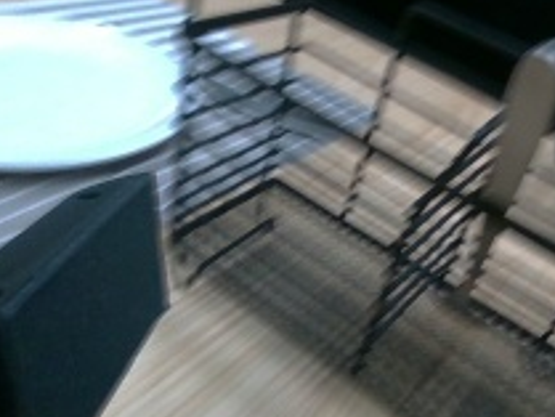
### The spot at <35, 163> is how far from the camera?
324 mm

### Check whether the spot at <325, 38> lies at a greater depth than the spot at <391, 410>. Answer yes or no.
yes

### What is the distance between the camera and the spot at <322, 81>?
507 mm

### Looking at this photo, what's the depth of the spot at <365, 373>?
263 mm

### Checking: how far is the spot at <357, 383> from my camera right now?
259 mm

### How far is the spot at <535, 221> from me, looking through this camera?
386 mm

